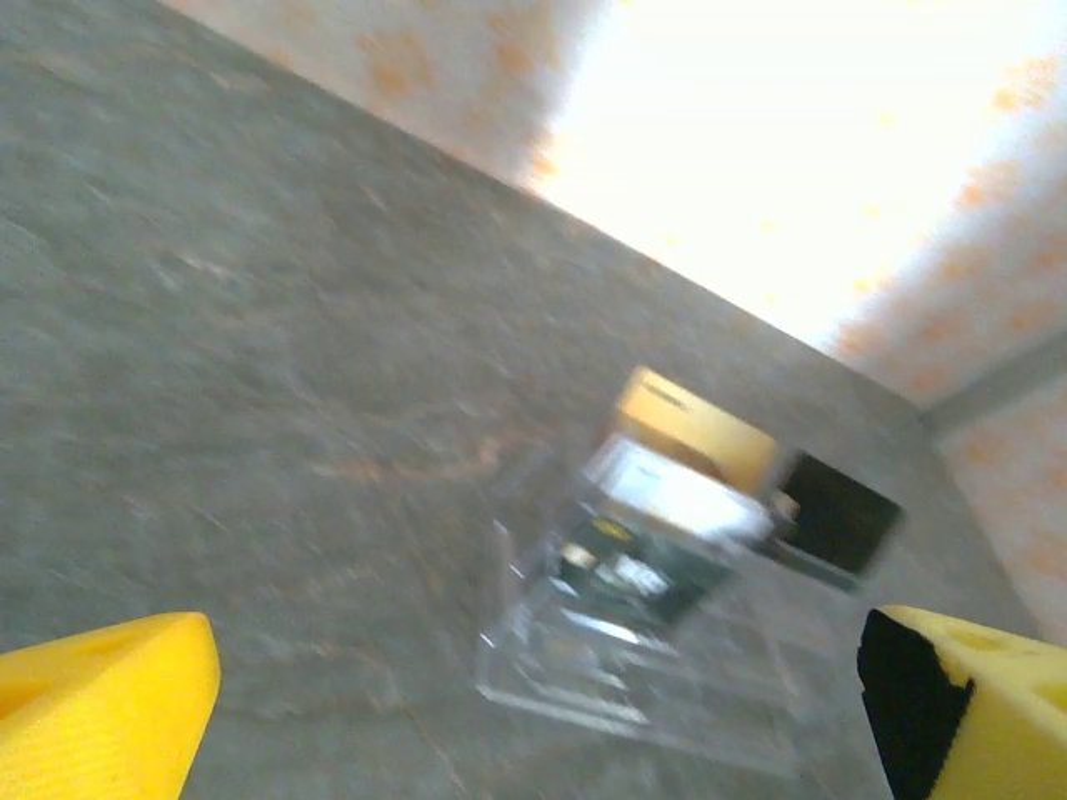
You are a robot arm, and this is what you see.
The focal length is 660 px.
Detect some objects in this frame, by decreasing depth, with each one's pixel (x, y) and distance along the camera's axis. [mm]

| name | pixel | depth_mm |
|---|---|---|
| clear plastic container | [757, 675] | 382 |
| yellow box | [659, 414] | 286 |

